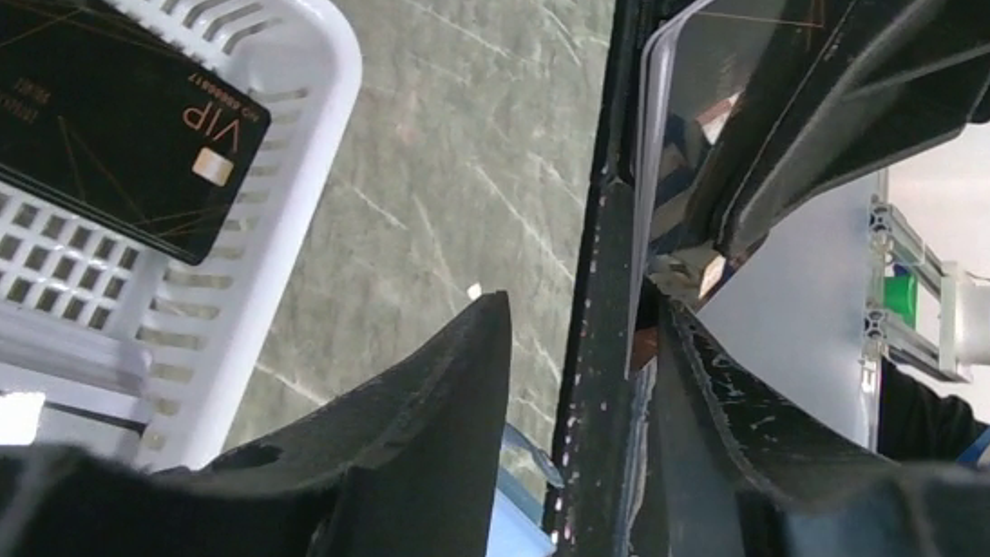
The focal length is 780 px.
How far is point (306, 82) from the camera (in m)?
0.260
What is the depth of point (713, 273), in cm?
15.3
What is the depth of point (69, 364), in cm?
21.1
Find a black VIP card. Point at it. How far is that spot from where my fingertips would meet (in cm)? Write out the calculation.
Where the fingertips would meet: pixel (581, 312), depth ~ 14.9 cm
Black VIP card: pixel (53, 96), depth ~ 20.8 cm
Ahead = object depth - fingertip depth = 20.8 - 14.9 = 5.9 cm
Right of the fingertips ~ -14.5 cm
Down from the fingertips ~ -5.1 cm
Total distance = sqrt(ahead**2 + right**2 + down**2) = sqrt(5.9**2 + (-14.5)**2 + (-5.1)**2) = 16.5 cm
